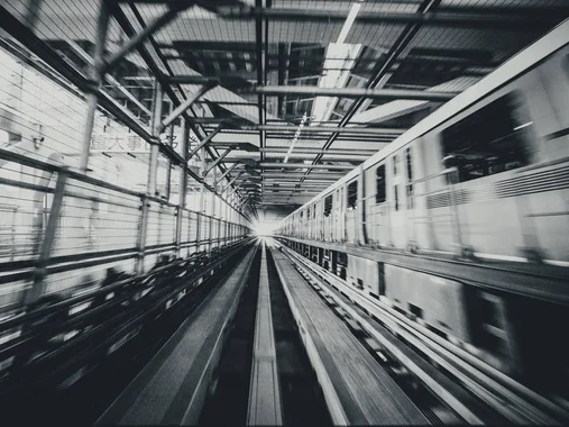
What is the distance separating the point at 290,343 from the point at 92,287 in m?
2.69

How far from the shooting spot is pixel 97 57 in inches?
122

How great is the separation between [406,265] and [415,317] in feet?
2.47

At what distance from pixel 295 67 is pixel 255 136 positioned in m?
3.56

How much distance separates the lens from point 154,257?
4.29 metres

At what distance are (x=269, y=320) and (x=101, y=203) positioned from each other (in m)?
2.78

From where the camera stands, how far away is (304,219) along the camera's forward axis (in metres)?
11.0

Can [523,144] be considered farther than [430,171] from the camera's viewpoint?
No

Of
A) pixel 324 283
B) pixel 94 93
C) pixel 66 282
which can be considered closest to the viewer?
pixel 66 282

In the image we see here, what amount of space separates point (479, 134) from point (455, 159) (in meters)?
0.32

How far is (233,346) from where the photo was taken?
272cm

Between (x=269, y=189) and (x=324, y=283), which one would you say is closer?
(x=324, y=283)

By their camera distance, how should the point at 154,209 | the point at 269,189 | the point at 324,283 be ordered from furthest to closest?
1. the point at 269,189
2. the point at 324,283
3. the point at 154,209

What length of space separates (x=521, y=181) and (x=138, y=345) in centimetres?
382

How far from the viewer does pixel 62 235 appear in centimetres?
231

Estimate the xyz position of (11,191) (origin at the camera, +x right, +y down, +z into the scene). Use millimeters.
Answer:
(-2471, -198, 1875)

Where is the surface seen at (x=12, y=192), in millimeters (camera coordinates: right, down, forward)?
(-2479, -189, 1890)

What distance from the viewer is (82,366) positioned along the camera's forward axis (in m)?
1.70

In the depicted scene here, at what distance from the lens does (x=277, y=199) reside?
2266 centimetres

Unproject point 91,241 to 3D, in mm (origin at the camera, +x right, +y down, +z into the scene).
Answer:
(-2478, 351, 2735)

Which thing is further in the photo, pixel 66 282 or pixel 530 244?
pixel 66 282

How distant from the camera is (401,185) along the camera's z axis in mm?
3497

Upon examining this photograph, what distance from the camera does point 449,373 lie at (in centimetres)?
210
